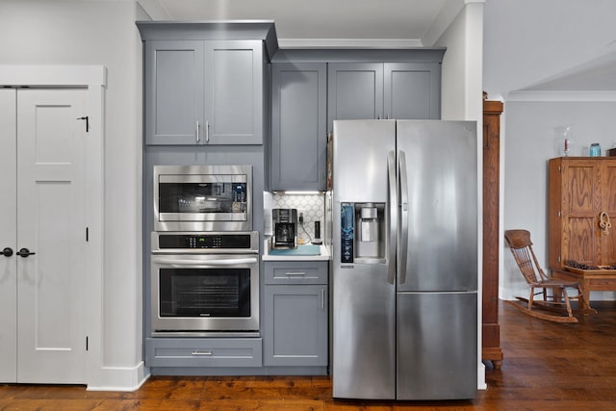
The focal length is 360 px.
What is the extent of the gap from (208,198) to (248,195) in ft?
0.98

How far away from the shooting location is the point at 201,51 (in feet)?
8.94

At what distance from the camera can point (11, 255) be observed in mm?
2615

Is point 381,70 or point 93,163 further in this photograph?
point 381,70

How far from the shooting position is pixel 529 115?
5.16 meters

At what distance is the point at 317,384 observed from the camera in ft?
8.87

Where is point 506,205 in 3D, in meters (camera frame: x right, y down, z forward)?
(2.81, 0.00, 5.15)

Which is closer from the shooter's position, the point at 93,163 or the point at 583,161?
the point at 93,163

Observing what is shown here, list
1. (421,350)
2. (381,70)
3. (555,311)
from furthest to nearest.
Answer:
(555,311), (381,70), (421,350)

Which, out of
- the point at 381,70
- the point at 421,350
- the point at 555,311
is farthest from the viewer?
the point at 555,311

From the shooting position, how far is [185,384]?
8.84 feet

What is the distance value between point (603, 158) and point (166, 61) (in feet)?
17.5

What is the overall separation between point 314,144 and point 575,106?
4306mm

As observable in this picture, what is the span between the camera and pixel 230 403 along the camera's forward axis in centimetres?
243

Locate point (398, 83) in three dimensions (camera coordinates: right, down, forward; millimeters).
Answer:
(785, -1055, 3148)

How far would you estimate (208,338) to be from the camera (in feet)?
8.94

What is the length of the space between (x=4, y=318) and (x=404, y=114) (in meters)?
3.46

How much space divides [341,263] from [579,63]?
3718mm

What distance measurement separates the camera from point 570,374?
9.51 feet

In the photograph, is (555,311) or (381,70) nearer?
(381,70)

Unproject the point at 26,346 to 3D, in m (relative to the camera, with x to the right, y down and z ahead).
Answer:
(-2.03, 1.02, 2.62)

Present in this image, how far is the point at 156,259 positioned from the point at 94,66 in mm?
1438

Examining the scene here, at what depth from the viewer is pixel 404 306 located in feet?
7.84
